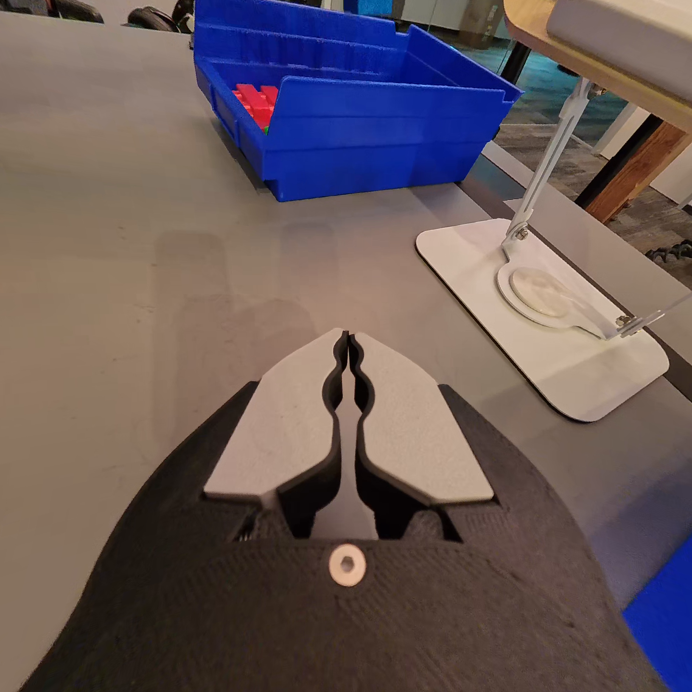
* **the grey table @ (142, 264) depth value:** 22.9 centimetres
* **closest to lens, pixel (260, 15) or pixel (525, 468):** pixel (525, 468)
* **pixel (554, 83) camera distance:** 456.5 centimetres
